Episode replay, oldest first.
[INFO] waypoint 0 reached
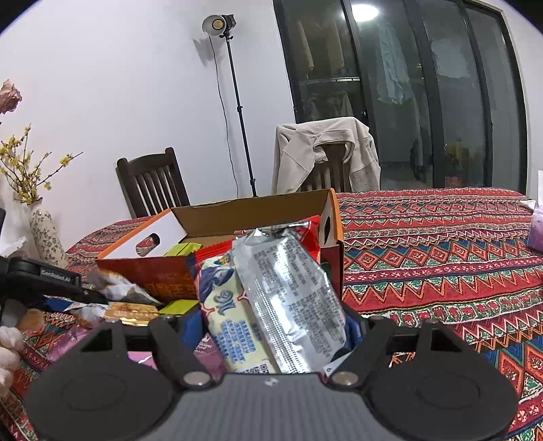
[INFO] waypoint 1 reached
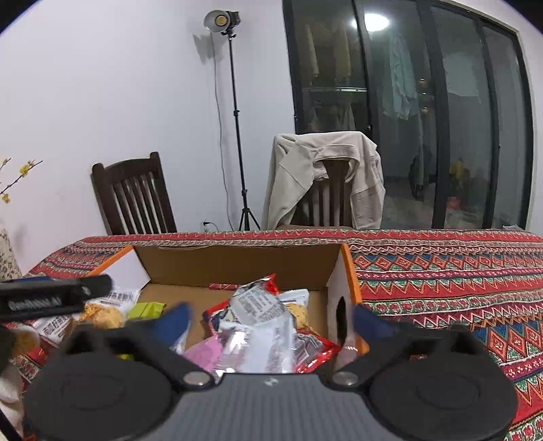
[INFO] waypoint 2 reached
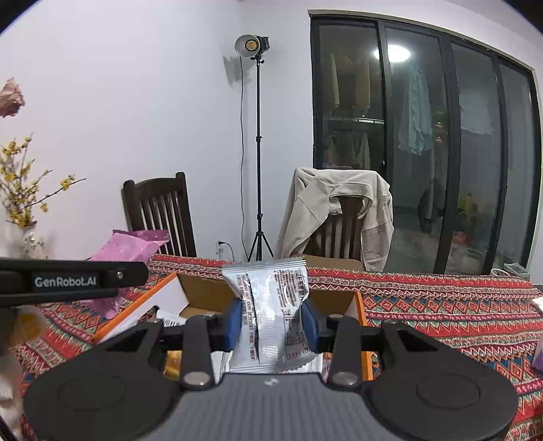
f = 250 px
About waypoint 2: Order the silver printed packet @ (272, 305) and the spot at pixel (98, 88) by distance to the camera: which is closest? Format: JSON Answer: {"answer": "silver printed packet @ (272, 305)"}
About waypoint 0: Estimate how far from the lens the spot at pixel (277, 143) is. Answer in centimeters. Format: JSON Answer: {"answer_cm": 126.1}
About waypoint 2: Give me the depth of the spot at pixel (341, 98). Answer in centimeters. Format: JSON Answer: {"answer_cm": 175.1}
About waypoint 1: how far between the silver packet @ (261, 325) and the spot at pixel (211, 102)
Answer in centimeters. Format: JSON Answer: {"answer_cm": 165.5}
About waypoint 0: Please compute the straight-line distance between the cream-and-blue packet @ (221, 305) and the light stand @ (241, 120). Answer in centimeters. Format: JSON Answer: {"answer_cm": 182.6}
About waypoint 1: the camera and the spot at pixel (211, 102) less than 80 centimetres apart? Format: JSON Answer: {"answer": false}
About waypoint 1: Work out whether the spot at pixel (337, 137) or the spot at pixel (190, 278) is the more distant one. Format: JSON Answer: {"answer": "spot at pixel (337, 137)"}
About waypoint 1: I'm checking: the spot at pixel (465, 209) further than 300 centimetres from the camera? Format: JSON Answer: {"answer": false}
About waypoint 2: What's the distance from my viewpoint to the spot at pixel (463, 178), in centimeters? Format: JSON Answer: {"answer_cm": 162.5}
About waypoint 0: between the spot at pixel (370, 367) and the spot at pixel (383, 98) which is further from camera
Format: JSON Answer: {"answer": "spot at pixel (383, 98)"}
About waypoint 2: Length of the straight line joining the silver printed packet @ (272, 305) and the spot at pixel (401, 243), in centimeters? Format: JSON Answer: {"answer_cm": 232.4}
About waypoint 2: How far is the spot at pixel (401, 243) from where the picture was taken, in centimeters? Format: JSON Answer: {"answer_cm": 213.4}
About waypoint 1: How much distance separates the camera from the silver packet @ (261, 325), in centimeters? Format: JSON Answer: {"answer_cm": 20.1}
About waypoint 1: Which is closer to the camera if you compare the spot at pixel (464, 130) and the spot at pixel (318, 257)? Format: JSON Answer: {"answer": "spot at pixel (318, 257)"}
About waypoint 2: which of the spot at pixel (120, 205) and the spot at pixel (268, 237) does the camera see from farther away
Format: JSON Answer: {"answer": "spot at pixel (268, 237)"}
